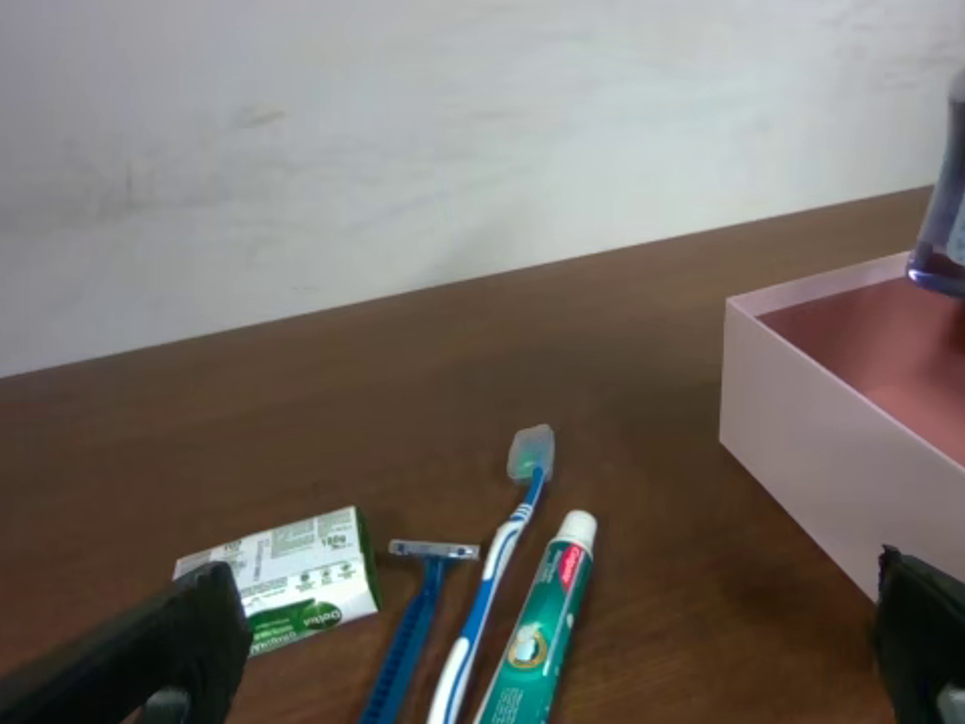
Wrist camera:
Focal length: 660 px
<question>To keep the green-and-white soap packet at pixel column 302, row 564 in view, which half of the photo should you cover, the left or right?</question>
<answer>right</answer>
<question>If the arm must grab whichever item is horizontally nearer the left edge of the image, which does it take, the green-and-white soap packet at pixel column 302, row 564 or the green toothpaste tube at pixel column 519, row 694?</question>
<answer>the green-and-white soap packet</answer>
